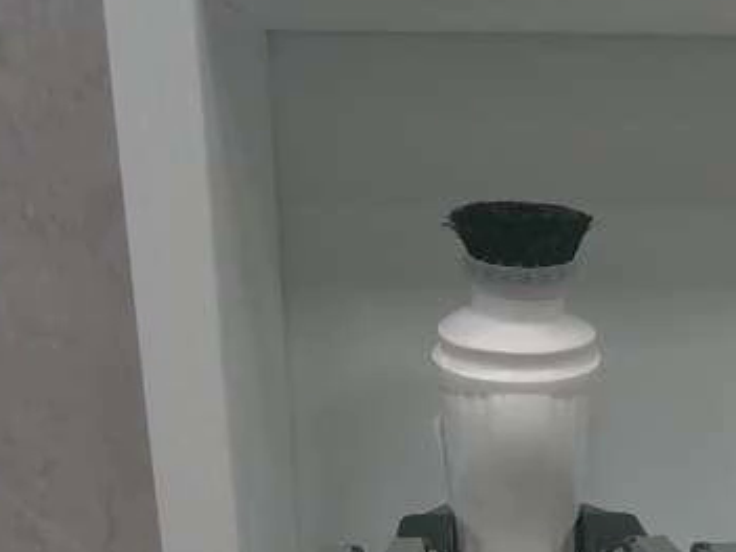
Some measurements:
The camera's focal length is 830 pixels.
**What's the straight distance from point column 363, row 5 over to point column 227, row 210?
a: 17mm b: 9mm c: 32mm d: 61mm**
d: 61mm

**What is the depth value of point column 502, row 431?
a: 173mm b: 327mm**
a: 173mm

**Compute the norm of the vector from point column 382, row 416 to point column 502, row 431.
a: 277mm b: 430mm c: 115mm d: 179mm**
c: 115mm

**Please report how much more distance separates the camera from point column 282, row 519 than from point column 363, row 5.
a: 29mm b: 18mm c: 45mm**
c: 45mm

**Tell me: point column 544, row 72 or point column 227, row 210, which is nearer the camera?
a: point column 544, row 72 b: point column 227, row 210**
b: point column 227, row 210

